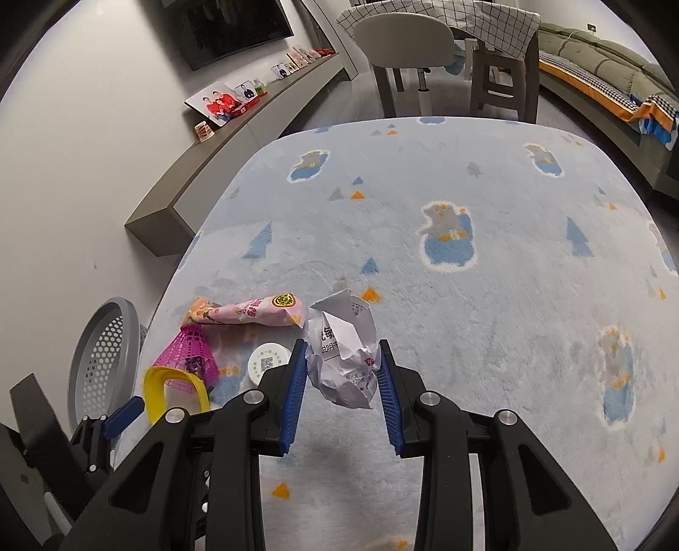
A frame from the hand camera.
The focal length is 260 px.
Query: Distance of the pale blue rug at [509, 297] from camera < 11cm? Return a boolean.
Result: False
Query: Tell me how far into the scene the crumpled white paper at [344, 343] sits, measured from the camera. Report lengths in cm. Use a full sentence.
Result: The distance from the camera to the crumpled white paper at [344, 343] comes out to 10.4cm.
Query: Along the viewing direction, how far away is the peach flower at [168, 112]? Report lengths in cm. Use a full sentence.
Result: No peach flower in view, so I can't say.
